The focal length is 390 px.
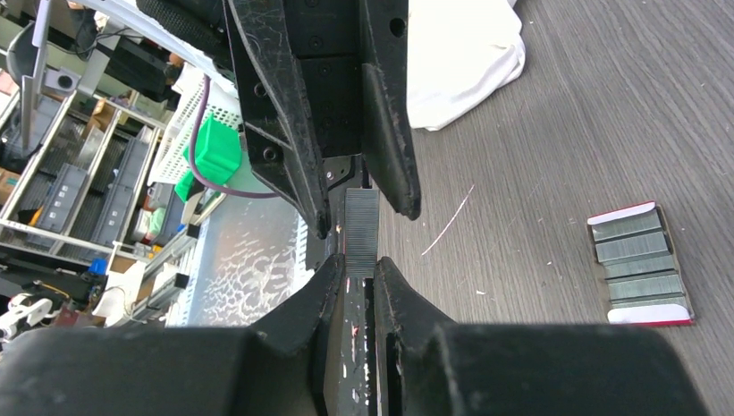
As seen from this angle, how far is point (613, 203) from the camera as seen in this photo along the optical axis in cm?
25.5

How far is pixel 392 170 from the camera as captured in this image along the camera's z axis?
0.145 m

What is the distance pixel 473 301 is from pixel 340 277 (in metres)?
0.216

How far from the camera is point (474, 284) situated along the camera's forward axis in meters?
0.309

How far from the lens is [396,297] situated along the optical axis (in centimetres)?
9.7

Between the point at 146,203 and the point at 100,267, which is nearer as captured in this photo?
the point at 100,267

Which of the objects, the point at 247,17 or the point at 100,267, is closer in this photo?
the point at 247,17

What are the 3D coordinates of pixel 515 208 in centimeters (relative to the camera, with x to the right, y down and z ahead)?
(11.8, 0.1, 30.8)

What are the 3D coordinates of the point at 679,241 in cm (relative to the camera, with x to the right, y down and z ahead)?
(18.1, 2.0, 22.1)

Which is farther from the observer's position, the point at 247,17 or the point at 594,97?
the point at 594,97

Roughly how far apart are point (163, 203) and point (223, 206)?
3098 mm

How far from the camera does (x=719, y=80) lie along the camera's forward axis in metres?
0.237

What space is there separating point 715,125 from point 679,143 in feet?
0.062

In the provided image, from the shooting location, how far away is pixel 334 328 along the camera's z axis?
91mm

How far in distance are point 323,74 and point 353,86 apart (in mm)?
15

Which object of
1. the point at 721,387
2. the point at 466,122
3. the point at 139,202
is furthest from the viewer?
the point at 139,202

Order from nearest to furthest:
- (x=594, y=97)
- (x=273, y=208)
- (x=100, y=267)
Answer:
(x=594, y=97), (x=273, y=208), (x=100, y=267)

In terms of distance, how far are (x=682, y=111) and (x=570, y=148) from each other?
68 millimetres

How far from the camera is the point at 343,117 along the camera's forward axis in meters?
0.189

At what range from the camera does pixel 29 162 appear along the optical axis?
121.29 inches

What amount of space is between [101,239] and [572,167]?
12.914 feet

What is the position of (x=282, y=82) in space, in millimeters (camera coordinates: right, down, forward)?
(-31, -45, 141)

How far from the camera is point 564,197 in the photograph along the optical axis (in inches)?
11.08
